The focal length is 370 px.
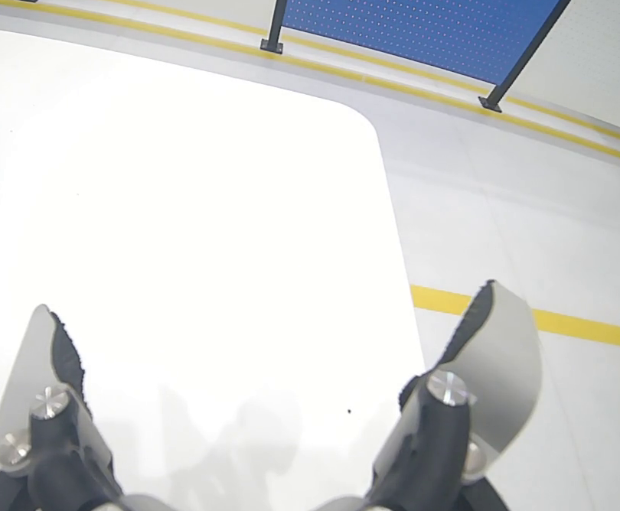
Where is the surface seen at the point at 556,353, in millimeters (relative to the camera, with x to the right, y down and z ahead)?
(868, 350, 1384)

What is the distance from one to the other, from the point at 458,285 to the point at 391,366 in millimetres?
1304

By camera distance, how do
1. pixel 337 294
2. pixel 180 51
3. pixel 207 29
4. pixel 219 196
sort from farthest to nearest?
pixel 207 29, pixel 180 51, pixel 219 196, pixel 337 294

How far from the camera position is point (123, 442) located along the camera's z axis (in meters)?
0.17

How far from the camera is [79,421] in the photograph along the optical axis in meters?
0.07

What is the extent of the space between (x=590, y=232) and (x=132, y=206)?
2.23 m

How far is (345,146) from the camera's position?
1.327 ft

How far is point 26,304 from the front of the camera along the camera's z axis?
0.644 feet

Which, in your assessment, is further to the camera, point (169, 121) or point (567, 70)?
point (567, 70)

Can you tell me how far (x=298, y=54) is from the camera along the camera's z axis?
91.91 inches

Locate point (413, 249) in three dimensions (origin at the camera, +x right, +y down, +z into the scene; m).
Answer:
(0.400, -0.016, 1.511)

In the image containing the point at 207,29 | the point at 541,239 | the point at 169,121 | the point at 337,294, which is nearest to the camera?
the point at 337,294

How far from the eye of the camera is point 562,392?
1283 mm

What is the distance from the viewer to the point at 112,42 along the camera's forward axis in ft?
6.14

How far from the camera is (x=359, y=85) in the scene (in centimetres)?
229.1

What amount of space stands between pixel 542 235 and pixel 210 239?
190.4 cm

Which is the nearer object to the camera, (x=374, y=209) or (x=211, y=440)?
(x=211, y=440)

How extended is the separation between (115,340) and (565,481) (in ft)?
4.48

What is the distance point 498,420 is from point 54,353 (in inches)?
4.38

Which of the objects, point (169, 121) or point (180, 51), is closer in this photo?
point (169, 121)

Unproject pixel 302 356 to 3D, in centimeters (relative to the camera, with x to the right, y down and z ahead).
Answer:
(-0.4, 6.6, 23.4)

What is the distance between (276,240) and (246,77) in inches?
77.62

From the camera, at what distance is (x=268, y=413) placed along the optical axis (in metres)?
0.20
